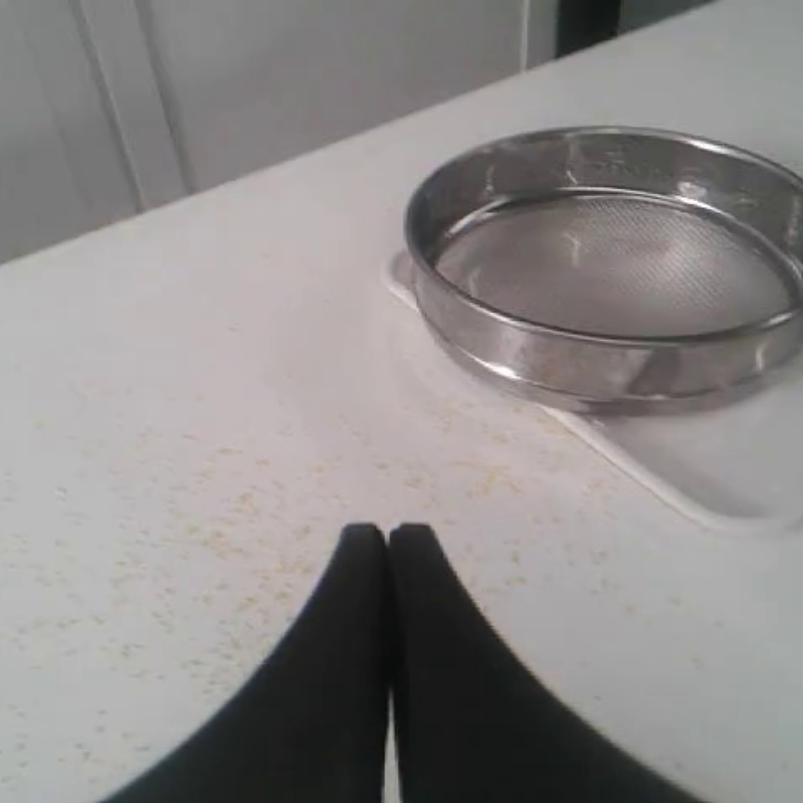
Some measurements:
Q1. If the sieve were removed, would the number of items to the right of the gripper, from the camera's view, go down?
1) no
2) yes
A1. 2

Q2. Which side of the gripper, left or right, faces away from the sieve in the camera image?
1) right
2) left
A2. 2

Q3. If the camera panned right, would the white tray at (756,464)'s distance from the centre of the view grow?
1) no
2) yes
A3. 1

